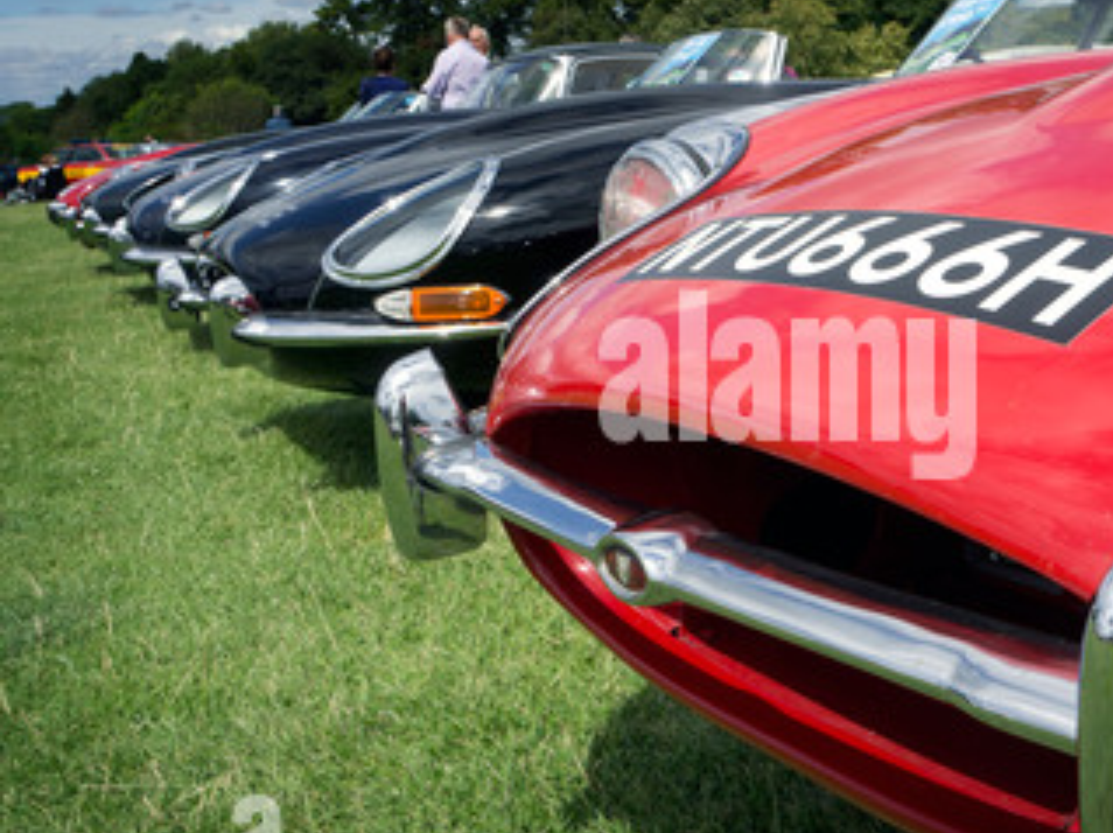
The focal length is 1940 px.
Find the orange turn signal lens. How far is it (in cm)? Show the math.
Position in the image: (442, 302)
Edge pixels: (379, 306), (505, 302)
Apparent size = √((505 − 379)² + (306 − 302)²) = 126 px
True size ≈ 22.1 cm
Distance = focal length × true size / apparent size = 1940 × 22.1 / 126 = 340.3 cm
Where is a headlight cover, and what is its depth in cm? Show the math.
Position in the image: (411, 229)
Edge pixels: (330, 278), (495, 173)
Apparent size = √((495 − 330)² + (278 − 173)²) = 196 px
True size ≈ 34.7 cm
Distance = focal length × true size / apparent size = 1940 × 34.7 / 196 = 343.5 cm
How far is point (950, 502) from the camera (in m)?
1.877
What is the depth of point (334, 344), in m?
3.455
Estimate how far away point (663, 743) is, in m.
2.637
